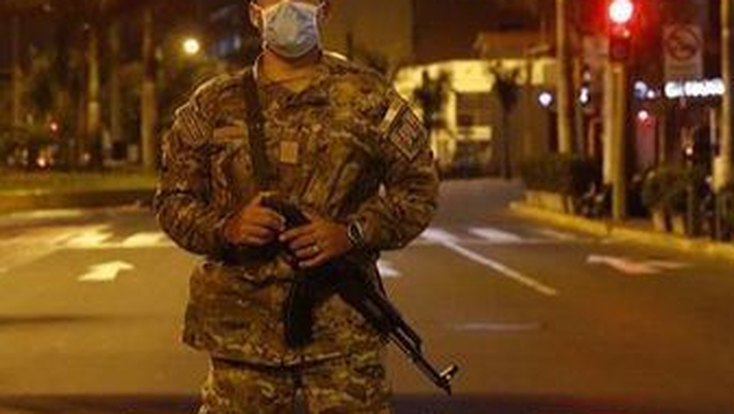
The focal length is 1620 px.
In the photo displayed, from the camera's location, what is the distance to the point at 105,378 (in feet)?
38.6

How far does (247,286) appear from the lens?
4605 mm

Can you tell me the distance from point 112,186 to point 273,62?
46.4 metres

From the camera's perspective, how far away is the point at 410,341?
470 centimetres

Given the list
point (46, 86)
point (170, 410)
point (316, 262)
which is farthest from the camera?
point (46, 86)

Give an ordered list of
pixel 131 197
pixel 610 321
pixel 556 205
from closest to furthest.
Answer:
pixel 610 321 < pixel 556 205 < pixel 131 197

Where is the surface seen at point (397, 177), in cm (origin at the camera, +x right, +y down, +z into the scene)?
(9, -9, 472)

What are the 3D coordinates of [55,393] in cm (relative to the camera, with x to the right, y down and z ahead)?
(-214, 128, 1105)

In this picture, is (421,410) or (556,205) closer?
(421,410)

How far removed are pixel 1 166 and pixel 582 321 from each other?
5130 centimetres

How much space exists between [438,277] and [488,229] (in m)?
13.6

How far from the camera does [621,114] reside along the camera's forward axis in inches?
1353

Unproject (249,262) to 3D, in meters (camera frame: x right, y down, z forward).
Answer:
(-0.33, 0.16, 4.57)

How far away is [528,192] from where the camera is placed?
151 feet

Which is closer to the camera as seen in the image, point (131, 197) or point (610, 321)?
point (610, 321)

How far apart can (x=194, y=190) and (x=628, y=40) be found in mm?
27636

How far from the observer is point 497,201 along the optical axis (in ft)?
173

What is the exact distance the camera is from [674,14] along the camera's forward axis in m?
44.2

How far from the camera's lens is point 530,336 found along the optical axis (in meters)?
14.5

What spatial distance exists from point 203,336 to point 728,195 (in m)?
21.9

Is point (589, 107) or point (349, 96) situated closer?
point (349, 96)

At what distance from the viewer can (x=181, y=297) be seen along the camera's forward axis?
1839 centimetres

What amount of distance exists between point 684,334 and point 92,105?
42521 millimetres
